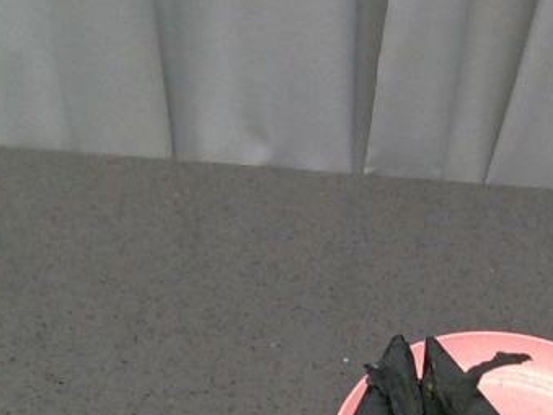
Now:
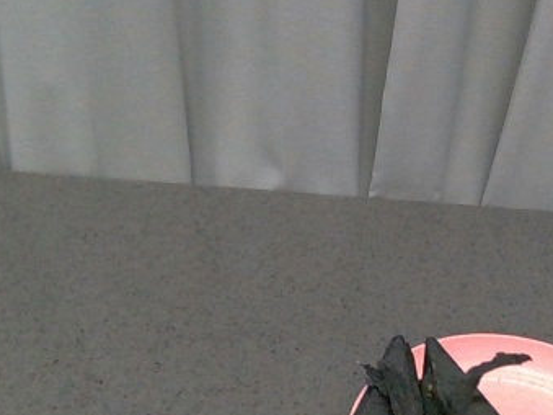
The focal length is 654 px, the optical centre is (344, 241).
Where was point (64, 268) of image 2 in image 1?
[29, 253]
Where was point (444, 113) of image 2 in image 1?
[446, 83]
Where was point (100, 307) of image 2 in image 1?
[65, 298]
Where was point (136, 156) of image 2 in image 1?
[112, 128]
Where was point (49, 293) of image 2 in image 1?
[11, 281]
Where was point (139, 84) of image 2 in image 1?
[112, 50]
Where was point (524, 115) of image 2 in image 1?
[533, 85]
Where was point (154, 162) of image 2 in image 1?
[131, 136]
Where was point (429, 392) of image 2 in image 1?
on the gripper
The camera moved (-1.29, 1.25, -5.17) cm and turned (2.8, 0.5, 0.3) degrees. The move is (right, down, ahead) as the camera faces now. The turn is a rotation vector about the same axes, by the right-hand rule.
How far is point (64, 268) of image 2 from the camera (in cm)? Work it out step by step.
Same point in image 1: (29, 253)
Lens distortion: small
With the camera's turn undone = (29, 253) rotated by (-2.8, -0.5, -0.3) degrees = (21, 287)
Parallax in x = 21 - 64 = -43 px
Pixels from centre = 21 - 344 = -323 px
Depth = (focal length × move right - pixels from centre × move ahead) / parallax = (654 × (-1.29) - (-323) × (-5.17)) / (-43) = (-843.66 - 1669.91) / (-43) = -2513.57 / (-43) = 58.5 cm
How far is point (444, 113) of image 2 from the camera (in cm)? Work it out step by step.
Same point in image 1: (446, 83)
Lens distortion: small
With the camera's turn undone = (446, 83) rotated by (-2.8, -0.5, -0.3) degrees = (438, 116)
Parallax in x = 438 - 444 = -6 px, too small to triangulate
Depth ≈ 67.1 cm
